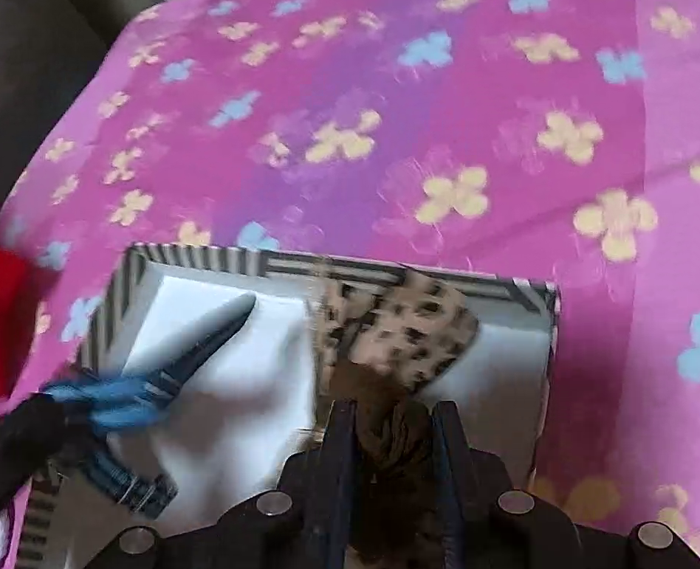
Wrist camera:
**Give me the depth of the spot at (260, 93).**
337 millimetres

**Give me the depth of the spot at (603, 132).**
211 millimetres

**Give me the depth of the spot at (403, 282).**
165 millimetres

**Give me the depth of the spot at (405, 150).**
249 millimetres

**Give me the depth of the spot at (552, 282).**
183 millimetres

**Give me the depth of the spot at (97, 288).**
291 millimetres

